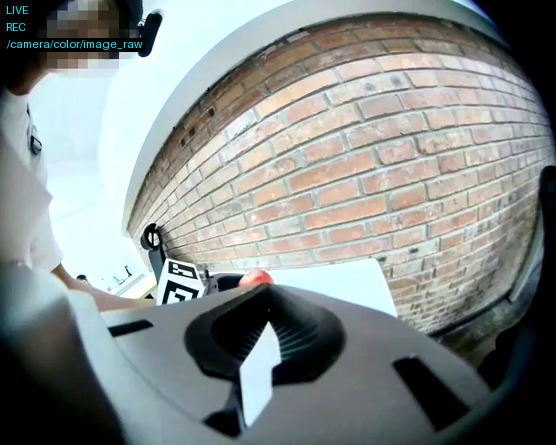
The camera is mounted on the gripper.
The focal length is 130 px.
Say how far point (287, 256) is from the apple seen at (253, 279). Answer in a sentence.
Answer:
My estimate is 20.4 centimeters.
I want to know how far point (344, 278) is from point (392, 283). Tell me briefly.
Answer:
Close to 21.6 centimeters.
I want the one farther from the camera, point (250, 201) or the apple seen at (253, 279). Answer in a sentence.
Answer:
Point (250, 201) sits farther back.
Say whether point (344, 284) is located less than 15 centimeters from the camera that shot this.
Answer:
No
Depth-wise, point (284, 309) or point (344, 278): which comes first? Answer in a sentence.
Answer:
Point (284, 309) is nearer the lens.
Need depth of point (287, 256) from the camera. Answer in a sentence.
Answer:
That's 44.2 centimeters.
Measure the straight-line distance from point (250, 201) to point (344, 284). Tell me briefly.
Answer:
Approximately 36.4 centimeters.
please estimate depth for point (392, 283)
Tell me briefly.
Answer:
33.2 centimeters from the camera.
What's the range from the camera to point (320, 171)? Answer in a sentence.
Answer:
The camera is 31.2 centimeters from point (320, 171).
